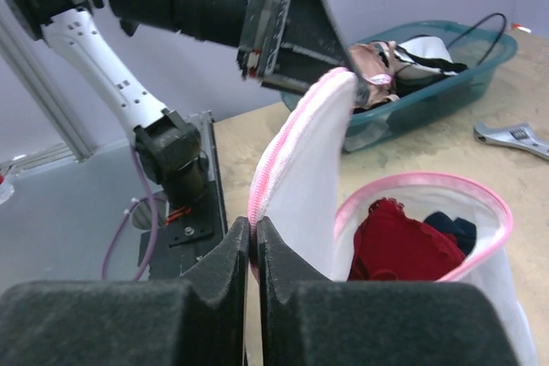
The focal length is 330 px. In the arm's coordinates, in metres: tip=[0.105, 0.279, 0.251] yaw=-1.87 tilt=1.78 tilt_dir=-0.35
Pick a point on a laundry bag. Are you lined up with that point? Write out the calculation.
Laundry bag: at (293, 187)
Where the gripper would land, going straight down: (252, 222)
Gap right in the image ≈ 0.021 m
Gap up in the image ≈ 0.009 m
Image right, in the arm's axes = (cos(yaw), sin(yaw)) = (cos(-1.87), sin(-1.87)) = (-0.295, -0.956)
Image up, in the arm's axes = (-sin(yaw), cos(yaw)) = (0.956, -0.295)
Move = gap right * image right + gap up * image up = 0.021 * (-0.295, -0.956) + 0.009 * (0.956, -0.295) = (0.002, -0.023) m
Target = tip + move = (0.105, 0.279) + (0.002, -0.023) = (0.107, 0.256) m
Distance to move = sqrt(0.002^2 + (-0.023)^2) = 0.023 m
Lined up (within 0.02 m)? 0.023 >= 0.02, so no
